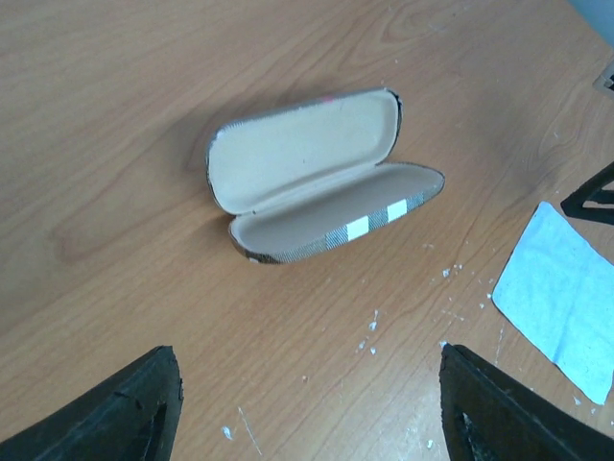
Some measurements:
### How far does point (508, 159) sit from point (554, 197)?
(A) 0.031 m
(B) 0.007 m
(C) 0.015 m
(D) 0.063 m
D

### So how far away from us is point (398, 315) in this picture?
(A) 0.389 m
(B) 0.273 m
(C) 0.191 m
B

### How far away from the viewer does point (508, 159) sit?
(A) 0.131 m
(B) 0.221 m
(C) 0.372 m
C

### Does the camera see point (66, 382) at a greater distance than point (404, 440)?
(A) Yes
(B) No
B

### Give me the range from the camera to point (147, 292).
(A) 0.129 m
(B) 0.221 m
B

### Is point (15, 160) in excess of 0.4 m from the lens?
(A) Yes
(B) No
B

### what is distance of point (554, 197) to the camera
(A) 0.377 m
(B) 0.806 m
A

